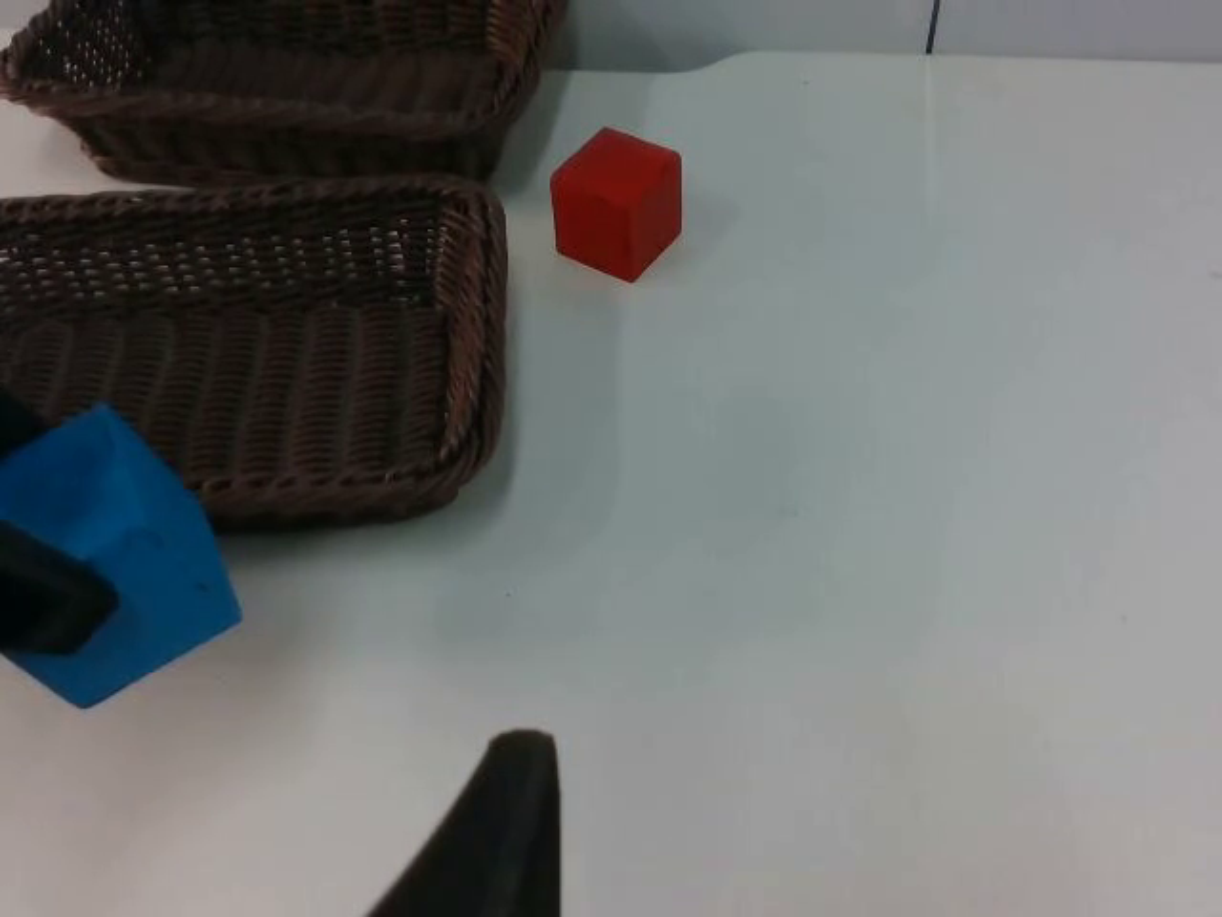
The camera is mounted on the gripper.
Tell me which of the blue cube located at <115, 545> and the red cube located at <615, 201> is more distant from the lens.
red cube
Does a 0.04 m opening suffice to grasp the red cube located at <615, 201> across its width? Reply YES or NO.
NO.
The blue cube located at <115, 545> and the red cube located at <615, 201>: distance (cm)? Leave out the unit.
33.9
